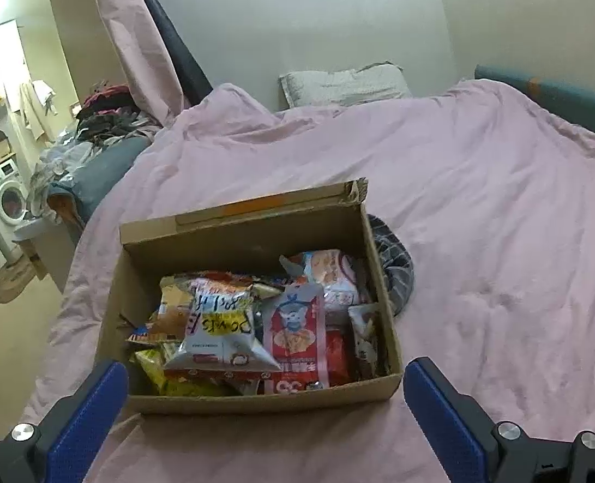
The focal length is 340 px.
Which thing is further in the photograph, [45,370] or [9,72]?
[9,72]

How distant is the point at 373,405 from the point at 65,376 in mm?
408

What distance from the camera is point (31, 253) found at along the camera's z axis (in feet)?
2.891

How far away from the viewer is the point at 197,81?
1229 millimetres

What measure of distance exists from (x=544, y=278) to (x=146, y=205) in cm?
72.5

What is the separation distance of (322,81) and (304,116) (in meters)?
0.516

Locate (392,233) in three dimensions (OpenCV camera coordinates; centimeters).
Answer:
(13.8, -1.3, 47.4)

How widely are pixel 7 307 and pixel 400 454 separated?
2276mm

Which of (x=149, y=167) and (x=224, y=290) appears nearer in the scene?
(x=224, y=290)

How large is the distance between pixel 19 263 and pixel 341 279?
280.9 centimetres

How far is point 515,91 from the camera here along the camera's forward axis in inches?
35.57

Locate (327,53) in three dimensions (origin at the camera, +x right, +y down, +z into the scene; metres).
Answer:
(0.173, -0.971, 1.539)

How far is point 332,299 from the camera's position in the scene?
1.008ft

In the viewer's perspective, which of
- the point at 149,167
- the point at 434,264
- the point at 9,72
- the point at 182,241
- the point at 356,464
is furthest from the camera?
the point at 9,72

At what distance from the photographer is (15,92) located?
197.0cm

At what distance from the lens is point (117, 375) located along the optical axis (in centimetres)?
9.2

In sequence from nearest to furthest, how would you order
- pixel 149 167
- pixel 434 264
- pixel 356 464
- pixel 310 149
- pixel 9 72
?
pixel 356 464, pixel 434 264, pixel 149 167, pixel 310 149, pixel 9 72

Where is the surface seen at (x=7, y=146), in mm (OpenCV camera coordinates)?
(-2496, -909, 2043)

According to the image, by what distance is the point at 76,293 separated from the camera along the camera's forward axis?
18.72 inches

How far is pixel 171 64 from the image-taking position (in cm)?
107.9

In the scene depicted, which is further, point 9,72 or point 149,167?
point 9,72

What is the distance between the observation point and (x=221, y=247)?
14.70 inches

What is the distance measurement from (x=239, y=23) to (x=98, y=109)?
889 mm
